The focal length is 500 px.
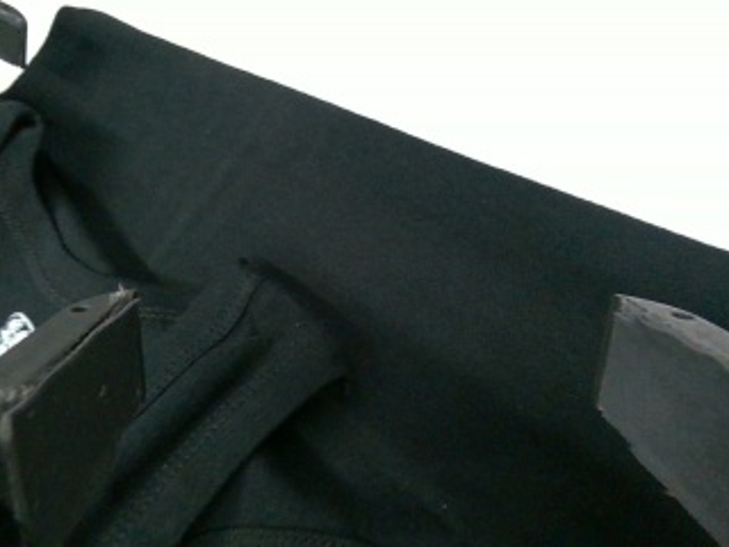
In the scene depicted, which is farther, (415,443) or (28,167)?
(28,167)

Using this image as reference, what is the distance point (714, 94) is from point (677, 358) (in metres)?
0.117

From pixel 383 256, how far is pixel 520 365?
5.0cm

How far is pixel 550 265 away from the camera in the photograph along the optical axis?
0.140 metres

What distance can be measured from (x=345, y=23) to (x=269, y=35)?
0.119 feet

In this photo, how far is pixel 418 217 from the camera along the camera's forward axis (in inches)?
6.14

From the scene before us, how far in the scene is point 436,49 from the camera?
0.192 m

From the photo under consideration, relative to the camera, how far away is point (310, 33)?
21.6 cm

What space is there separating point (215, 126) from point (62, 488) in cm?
16.4

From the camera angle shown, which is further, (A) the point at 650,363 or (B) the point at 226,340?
(B) the point at 226,340

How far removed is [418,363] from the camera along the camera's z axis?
0.137 m

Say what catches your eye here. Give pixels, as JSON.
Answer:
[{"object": "stitched hem band", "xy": [247, 377]}]

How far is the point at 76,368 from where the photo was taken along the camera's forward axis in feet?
0.217

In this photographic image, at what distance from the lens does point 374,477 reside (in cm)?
12.7

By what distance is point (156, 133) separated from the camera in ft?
0.682

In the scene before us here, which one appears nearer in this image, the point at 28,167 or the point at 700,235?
the point at 700,235

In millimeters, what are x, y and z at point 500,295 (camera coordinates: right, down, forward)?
(37, 6, 139)

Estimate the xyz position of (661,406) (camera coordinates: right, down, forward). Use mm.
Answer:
(45, 20, 79)
